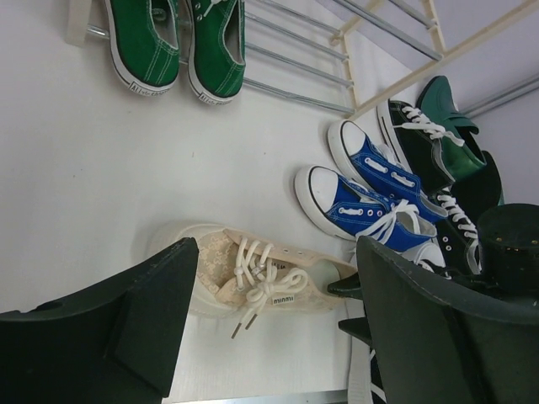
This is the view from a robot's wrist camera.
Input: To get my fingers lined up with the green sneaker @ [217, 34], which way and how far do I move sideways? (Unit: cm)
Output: Measured sideways from the fingers, the position of the green sneaker @ [217, 34] is 6.9 centimetres left.
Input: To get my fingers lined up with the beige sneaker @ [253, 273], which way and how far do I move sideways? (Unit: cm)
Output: Measured sideways from the fingers, the position of the beige sneaker @ [253, 273] is 2.2 centimetres left.
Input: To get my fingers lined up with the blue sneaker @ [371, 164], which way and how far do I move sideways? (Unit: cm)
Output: Measured sideways from the fingers, the position of the blue sneaker @ [371, 164] is 15.6 centimetres right.
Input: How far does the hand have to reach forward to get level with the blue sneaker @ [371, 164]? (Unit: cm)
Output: In the gripper's forward direction, the gap from the tips to the blue sneaker @ [371, 164] measures 31.4 centimetres.
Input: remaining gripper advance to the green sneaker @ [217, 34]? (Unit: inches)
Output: The approach depth from the fingertips to the green sneaker @ [217, 34] is about 12.1 inches.
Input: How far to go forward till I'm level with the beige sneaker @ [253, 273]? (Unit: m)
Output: The gripper's remaining advance to be level with the beige sneaker @ [253, 273] is 0.080 metres.
